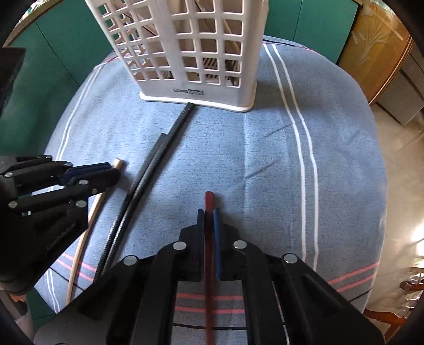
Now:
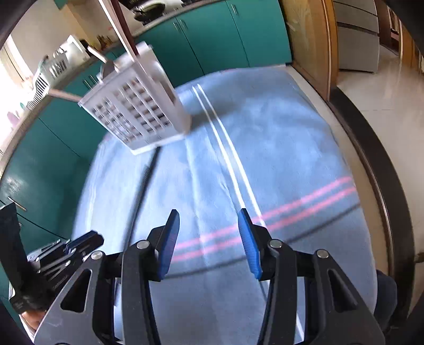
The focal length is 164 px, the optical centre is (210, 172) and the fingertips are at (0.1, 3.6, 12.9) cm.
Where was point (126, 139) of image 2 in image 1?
[138, 73]
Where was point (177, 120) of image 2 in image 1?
[248, 83]
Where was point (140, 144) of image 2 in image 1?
[162, 90]
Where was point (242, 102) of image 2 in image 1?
[333, 108]
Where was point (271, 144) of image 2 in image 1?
[352, 192]
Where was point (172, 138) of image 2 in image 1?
[222, 104]
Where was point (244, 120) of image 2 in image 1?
[332, 136]
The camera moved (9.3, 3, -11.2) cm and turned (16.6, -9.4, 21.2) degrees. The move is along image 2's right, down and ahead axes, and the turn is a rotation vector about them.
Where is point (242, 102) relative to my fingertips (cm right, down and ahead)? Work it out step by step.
Match in image 1: (333, 108)
Lens distortion: too large to triangulate
Estimated depth ≈ 27.0 cm
Right of the camera ≈ 5.9 cm
Down from the camera ≈ -12.6 cm
From the fingertips = (right, down, depth) - fingertips = (5.9, -12.6, 27.0) - (0.1, 3.6, 12.9) = (5.8, -16.2, 14.1) cm
Between the fingers? no
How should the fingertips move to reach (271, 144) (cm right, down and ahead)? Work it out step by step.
Match in image 1: (352, 192)
Lens distortion: too large to triangulate
Estimated depth ≈ 20.8 cm
Right of the camera ≈ 8.4 cm
Down from the camera ≈ -3.8 cm
From the fingertips = (right, down, depth) - fingertips = (8.4, -3.8, 20.8) - (0.1, 3.6, 12.9) = (8.3, -7.4, 7.9) cm
Between the fingers? no
